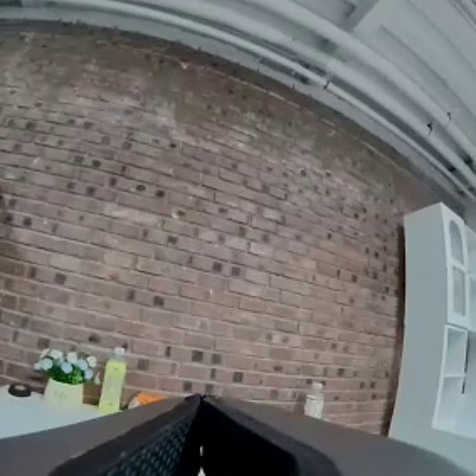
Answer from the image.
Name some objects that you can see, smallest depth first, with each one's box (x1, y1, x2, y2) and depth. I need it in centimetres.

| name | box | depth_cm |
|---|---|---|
| potted flower plant | [35, 348, 99, 405] | 69.5 |
| yellow-green bottle | [98, 348, 128, 414] | 75.2 |
| white bottle | [304, 382, 325, 419] | 92.3 |

